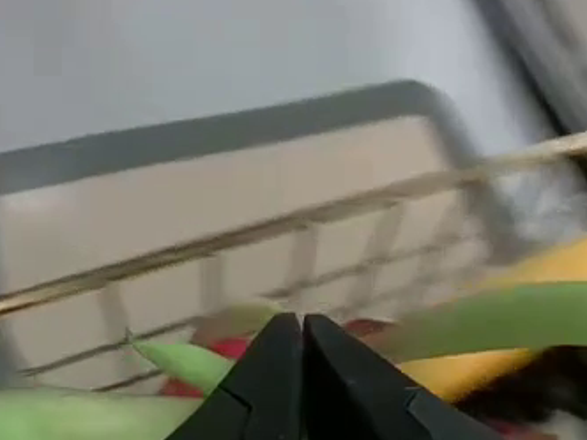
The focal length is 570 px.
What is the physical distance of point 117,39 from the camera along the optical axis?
0.309 meters

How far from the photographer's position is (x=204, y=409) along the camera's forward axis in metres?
0.068

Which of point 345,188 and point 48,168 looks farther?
point 345,188

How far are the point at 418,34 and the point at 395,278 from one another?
0.158 metres

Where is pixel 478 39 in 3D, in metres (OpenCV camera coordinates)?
(0.111, -0.109, 0.360)

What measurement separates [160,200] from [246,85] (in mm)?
83

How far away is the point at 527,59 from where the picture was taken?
1.183 ft

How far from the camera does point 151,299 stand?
252 millimetres

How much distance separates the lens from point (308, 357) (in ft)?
0.299

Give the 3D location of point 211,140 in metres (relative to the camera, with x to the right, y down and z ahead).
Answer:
(-0.042, -0.040, 0.294)

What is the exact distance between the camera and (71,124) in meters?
0.282

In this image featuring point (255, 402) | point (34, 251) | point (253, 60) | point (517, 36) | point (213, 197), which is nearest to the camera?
point (255, 402)

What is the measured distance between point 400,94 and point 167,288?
172mm

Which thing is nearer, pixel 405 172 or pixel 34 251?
pixel 34 251

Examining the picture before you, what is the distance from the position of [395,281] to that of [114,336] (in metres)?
0.133

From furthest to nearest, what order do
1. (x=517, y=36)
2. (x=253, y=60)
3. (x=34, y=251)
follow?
(x=517, y=36), (x=253, y=60), (x=34, y=251)

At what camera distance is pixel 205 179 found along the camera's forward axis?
28.4cm

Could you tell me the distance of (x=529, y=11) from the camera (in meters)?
0.371

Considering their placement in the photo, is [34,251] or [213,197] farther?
[213,197]

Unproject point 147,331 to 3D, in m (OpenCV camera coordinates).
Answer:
(-0.064, 0.049, 0.246)

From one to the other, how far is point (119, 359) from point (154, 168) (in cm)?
9.5

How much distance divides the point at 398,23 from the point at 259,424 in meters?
0.328

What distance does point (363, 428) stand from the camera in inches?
2.66
